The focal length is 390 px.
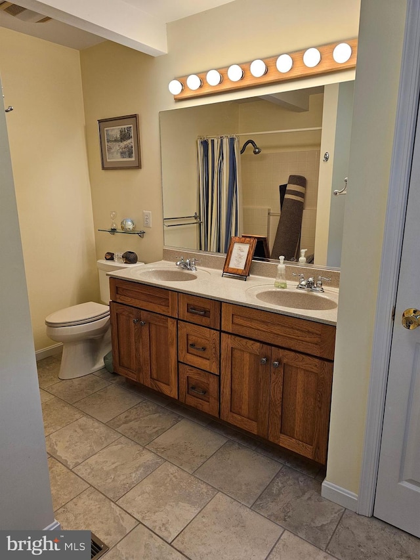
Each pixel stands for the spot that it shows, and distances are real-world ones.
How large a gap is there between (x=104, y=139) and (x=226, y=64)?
123 centimetres

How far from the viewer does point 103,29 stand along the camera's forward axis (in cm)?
223

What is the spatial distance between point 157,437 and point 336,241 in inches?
58.3

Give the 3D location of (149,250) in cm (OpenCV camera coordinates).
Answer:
(-47, -23, 302)

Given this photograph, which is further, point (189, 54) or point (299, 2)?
point (189, 54)

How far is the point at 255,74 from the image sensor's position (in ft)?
7.24

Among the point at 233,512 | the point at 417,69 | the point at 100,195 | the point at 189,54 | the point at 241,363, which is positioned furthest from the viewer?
the point at 100,195

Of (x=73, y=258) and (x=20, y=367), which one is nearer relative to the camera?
(x=20, y=367)

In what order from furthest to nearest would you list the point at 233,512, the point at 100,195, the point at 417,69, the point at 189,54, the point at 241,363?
the point at 100,195 > the point at 189,54 > the point at 241,363 > the point at 233,512 > the point at 417,69

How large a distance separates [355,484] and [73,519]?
122 cm

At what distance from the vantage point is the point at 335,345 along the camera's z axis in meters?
1.67

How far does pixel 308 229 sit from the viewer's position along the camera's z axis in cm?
222

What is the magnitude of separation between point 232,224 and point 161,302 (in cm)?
69

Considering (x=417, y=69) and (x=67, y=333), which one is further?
(x=67, y=333)

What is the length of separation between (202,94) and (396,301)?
1.79 metres

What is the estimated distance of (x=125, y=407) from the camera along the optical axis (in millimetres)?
2496

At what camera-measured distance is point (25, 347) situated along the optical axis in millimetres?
1365

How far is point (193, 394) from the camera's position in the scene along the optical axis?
2.28 metres

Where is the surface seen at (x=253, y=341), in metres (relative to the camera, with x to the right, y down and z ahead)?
(0.22, 0.31, 1.94)

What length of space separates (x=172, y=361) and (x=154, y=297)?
39cm

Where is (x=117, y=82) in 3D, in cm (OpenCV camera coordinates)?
(-69, -148, 291)

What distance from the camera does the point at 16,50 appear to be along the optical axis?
274cm

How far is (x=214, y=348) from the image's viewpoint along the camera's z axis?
2113 millimetres
